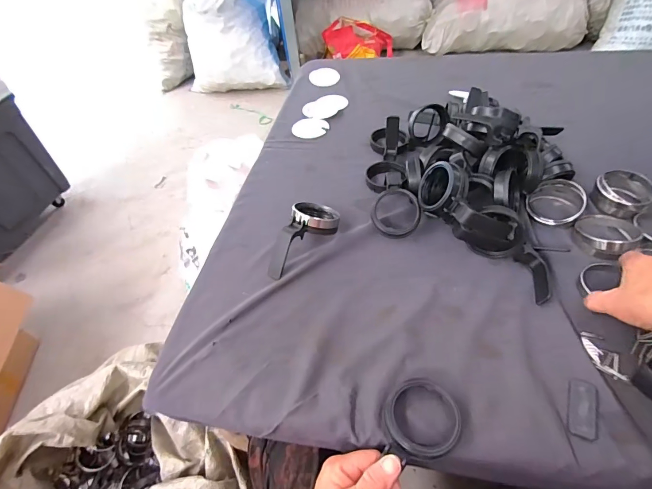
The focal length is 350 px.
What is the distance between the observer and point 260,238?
20.61 inches

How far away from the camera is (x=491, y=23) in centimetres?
189.3

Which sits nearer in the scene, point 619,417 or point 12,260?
point 619,417

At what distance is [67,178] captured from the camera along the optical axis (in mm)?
1446

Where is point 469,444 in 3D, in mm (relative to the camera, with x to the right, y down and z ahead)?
(134, 186, 326)

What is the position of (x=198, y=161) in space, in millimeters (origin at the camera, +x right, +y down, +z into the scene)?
(-306, -200, 843)

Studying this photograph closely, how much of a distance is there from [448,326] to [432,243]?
0.133 m

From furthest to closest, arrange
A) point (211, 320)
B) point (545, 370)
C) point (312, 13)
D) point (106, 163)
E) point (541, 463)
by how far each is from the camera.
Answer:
point (312, 13)
point (106, 163)
point (211, 320)
point (545, 370)
point (541, 463)

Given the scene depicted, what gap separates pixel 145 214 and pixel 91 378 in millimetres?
842

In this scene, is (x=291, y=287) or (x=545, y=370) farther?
(x=291, y=287)

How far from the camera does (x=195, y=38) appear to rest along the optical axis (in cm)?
189.8

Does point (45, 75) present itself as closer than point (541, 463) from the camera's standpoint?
No

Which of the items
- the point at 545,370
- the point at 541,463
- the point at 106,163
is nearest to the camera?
the point at 541,463

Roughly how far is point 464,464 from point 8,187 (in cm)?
156.7

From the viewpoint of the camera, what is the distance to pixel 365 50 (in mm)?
1988

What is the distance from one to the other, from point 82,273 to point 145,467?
0.730 m

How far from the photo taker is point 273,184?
61.0 centimetres

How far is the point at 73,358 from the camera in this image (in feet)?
2.996

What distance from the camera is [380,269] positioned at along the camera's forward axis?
1.524 feet

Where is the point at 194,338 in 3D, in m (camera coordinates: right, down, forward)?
(-0.158, 0.113, 0.421)

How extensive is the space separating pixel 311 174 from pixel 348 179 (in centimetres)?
6.7

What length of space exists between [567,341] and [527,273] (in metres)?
0.093

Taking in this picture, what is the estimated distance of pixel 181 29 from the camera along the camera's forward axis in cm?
194.4
